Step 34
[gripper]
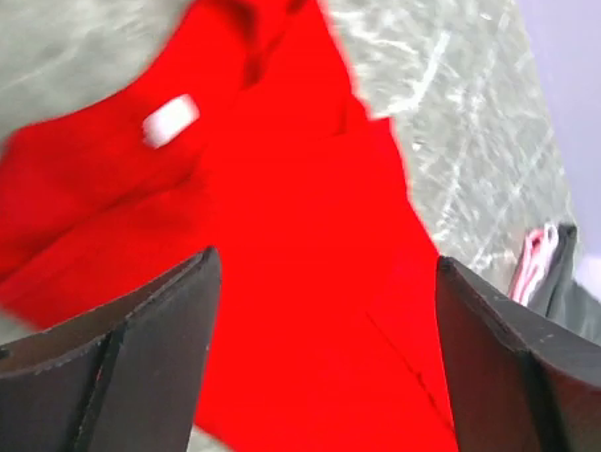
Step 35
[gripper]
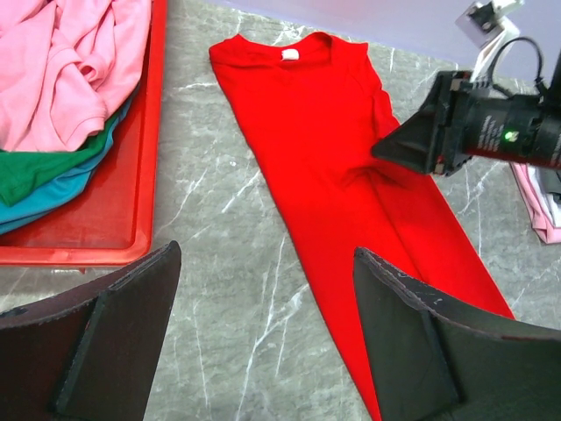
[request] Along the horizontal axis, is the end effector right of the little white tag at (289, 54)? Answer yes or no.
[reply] no
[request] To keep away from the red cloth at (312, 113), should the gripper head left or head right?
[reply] left
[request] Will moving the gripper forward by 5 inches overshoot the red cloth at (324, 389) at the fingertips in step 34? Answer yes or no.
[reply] yes
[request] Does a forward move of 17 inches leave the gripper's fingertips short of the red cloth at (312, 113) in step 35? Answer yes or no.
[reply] no
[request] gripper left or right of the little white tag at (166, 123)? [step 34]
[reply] right
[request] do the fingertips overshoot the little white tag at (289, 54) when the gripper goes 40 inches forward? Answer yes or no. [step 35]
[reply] yes
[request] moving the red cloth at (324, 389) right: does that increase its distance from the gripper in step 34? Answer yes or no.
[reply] no
